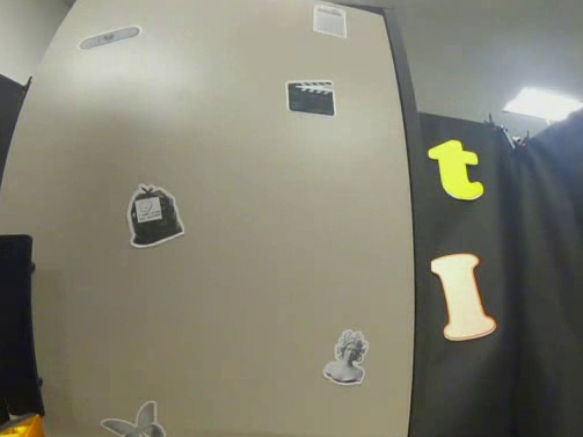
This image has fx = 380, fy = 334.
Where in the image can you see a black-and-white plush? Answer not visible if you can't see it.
not visible

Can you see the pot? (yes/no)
no

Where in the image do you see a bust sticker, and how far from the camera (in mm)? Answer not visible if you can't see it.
(347, 357), 247 millimeters

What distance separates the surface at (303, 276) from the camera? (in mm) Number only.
255

